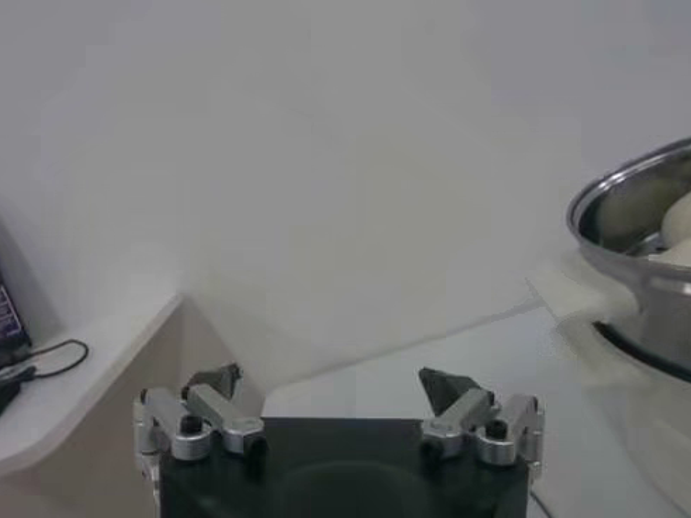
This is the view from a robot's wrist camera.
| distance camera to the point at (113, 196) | 654 millimetres. |
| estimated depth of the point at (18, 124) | 627 millimetres. |
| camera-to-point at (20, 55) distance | 600 millimetres. |
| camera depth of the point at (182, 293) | 694 millimetres. |
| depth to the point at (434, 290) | 681 millimetres. |
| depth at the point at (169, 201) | 654 millimetres. |
